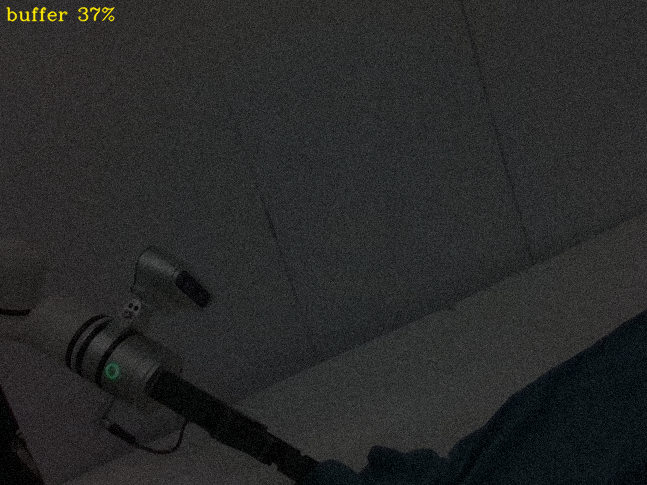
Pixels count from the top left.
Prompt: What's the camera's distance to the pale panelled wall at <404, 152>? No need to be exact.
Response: The camera sees the pale panelled wall at <404, 152> at a depth of 93 centimeters.

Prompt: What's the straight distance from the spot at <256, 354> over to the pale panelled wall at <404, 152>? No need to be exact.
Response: As the crow flies, the spot at <256, 354> to the pale panelled wall at <404, 152> is 37 centimeters.

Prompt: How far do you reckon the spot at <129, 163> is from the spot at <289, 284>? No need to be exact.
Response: The spot at <129, 163> and the spot at <289, 284> are 28 centimeters apart.

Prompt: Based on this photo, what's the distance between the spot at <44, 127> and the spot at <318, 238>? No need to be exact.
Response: distance from the spot at <44, 127> to the spot at <318, 238> is roughly 39 centimeters

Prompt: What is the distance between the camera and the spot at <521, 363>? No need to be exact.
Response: In camera coordinates, the spot at <521, 363> has a depth of 65 centimeters.

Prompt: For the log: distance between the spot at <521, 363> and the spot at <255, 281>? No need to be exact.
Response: Straight-line distance, the spot at <521, 363> to the spot at <255, 281>: 40 centimeters.

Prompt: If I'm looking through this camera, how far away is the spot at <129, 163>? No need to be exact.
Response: From the look of it, the spot at <129, 163> is 82 centimeters from the camera.

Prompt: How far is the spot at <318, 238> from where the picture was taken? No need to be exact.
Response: The camera's distance to the spot at <318, 238> comes out to 91 centimeters.

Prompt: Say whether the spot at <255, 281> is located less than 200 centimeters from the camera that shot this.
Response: Yes.

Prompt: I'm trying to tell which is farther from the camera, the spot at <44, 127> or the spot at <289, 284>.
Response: Depth comparison of the spot at <44, 127> and the spot at <289, 284>: the farther is the spot at <289, 284>.

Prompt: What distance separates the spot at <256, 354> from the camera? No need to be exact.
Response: Along the camera's viewing axis, the spot at <256, 354> is 90 centimeters out.

